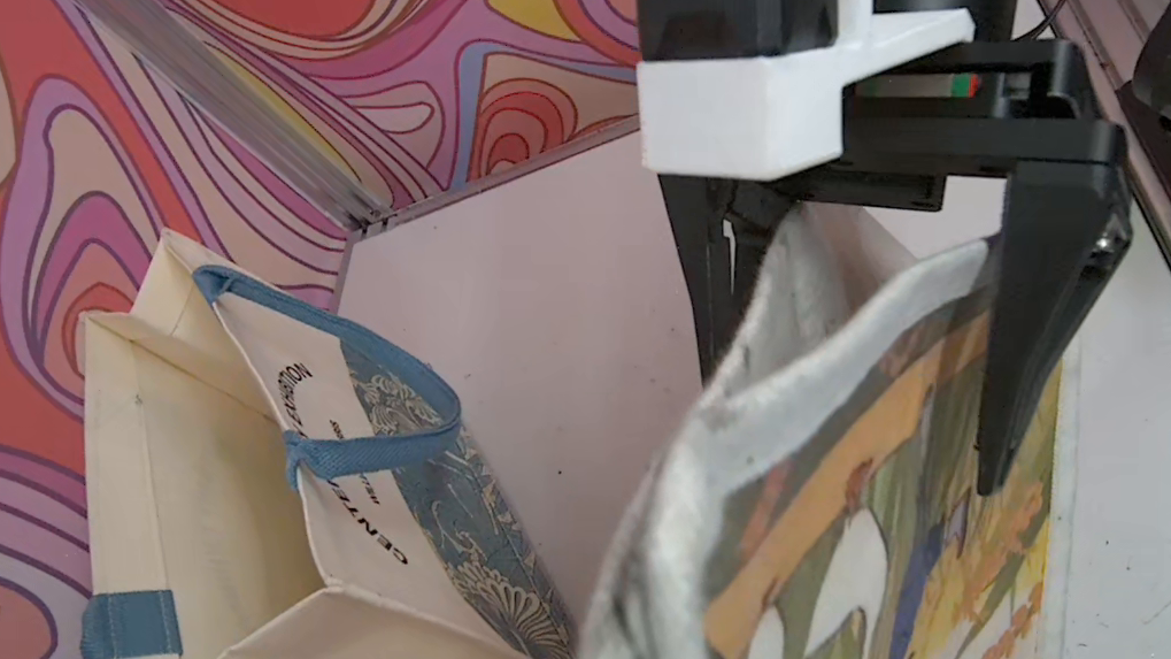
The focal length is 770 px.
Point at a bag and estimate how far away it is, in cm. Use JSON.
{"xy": [324, 625], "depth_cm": 31.7}
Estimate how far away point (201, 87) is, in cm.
75.5
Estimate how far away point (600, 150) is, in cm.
74.9
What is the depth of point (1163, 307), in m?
0.452
